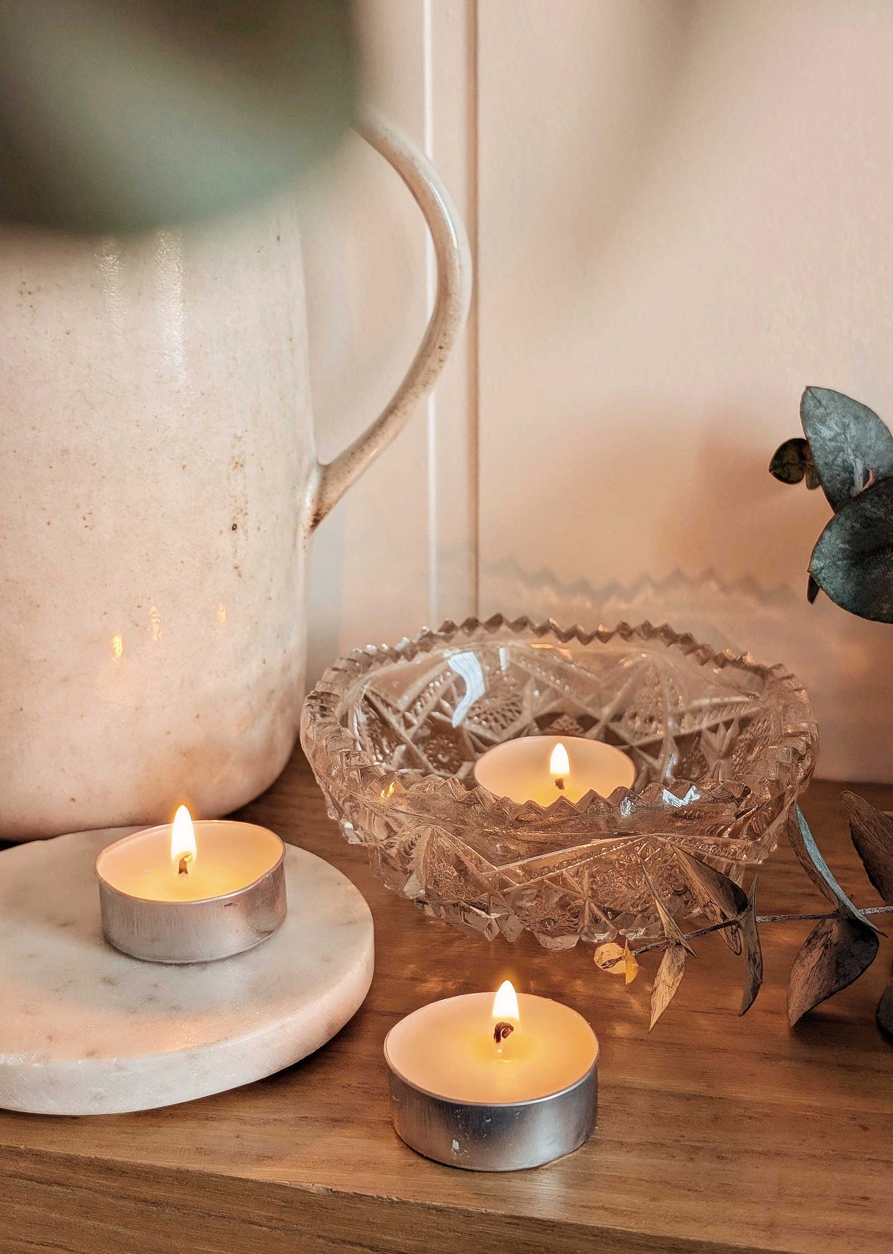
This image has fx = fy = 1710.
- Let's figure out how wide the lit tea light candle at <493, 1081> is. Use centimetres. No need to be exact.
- 4 centimetres
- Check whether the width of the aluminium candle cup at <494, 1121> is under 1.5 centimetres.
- no
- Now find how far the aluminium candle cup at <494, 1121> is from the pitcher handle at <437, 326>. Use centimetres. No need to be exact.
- 20 centimetres
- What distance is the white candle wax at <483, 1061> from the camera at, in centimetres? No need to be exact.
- 32 centimetres
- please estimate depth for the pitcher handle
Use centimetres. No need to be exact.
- 42 centimetres
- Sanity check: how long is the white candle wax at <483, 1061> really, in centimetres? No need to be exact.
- 4 centimetres
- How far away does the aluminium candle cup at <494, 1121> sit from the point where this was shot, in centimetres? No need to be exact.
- 30 centimetres
